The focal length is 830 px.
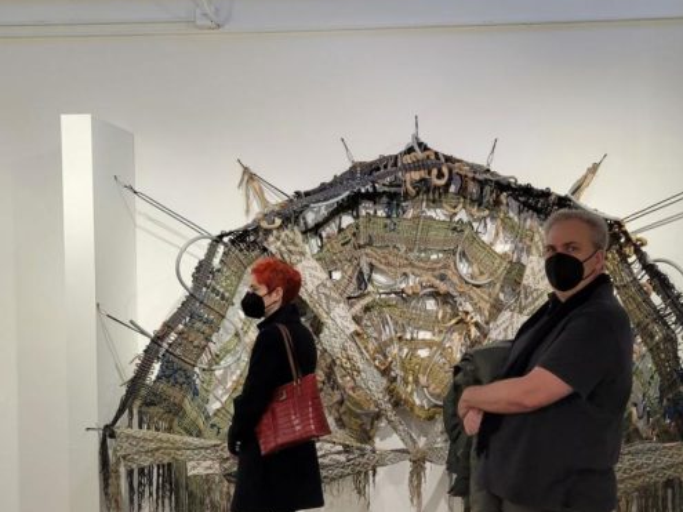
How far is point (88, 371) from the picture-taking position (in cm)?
338

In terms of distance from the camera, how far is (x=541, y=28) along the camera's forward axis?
11.9 ft

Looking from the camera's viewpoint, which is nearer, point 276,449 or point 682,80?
point 276,449

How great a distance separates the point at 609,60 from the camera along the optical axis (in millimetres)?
3598

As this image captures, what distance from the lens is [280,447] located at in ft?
8.42

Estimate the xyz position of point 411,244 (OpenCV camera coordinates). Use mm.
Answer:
(299, -44, 3504)

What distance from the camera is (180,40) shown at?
3.85 meters

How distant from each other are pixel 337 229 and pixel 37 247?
1.36m

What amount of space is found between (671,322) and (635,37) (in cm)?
124

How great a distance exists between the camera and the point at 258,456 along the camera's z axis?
259 centimetres

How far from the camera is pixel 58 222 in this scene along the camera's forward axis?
152 inches

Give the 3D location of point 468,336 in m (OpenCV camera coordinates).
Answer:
(0.52, 0.33, 3.36)

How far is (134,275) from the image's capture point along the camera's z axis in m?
3.78

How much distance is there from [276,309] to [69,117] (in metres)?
1.34

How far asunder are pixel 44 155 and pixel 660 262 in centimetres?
275

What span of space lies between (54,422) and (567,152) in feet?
8.48

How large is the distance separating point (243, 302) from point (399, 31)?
1.60m

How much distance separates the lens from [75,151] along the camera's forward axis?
3408 mm

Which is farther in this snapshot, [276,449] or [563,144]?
[563,144]

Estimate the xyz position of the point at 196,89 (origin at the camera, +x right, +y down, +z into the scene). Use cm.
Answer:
(-64, -73, 383)
